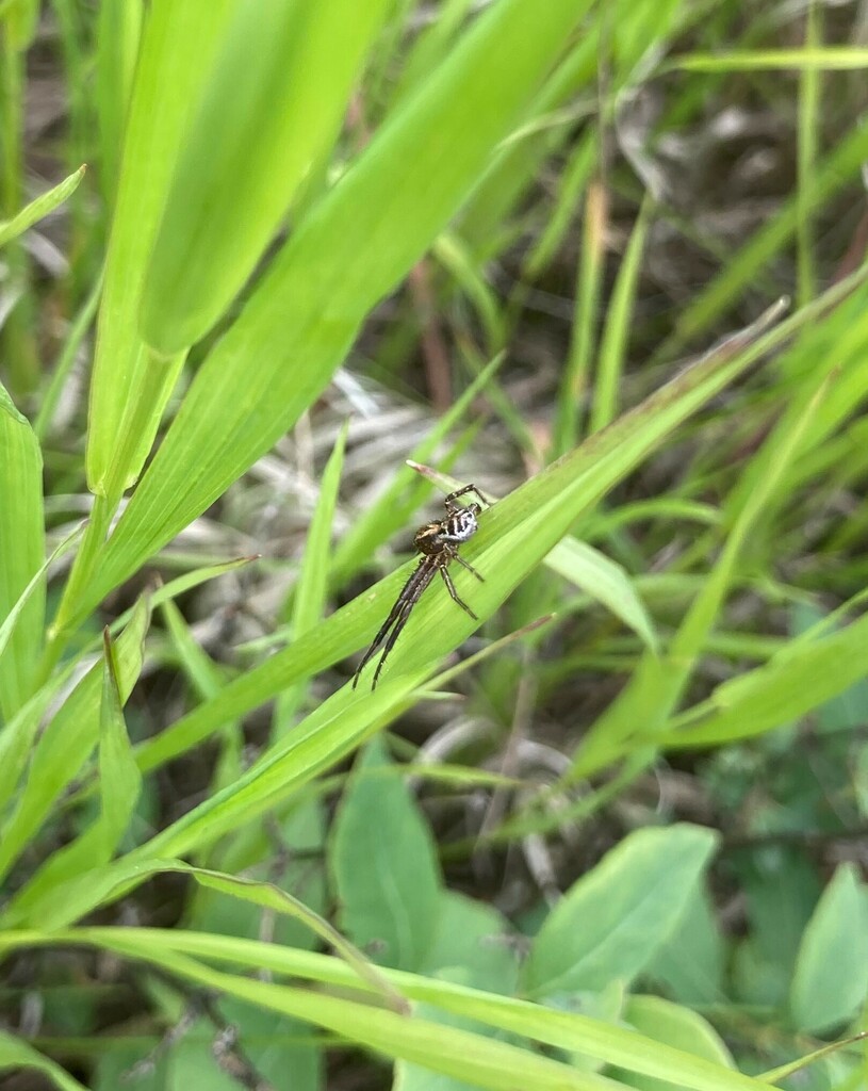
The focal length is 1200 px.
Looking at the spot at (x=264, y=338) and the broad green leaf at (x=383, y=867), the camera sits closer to the spot at (x=264, y=338).
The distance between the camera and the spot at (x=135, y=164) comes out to 7.8 cm.
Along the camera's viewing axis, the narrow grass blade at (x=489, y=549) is 9.8 cm out.
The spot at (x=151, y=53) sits 7.4 cm from the camera.
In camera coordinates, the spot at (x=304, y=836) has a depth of 14.5 cm.
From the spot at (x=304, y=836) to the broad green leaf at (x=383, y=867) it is 1.5 cm.
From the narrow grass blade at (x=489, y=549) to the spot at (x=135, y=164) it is 4.0 cm.
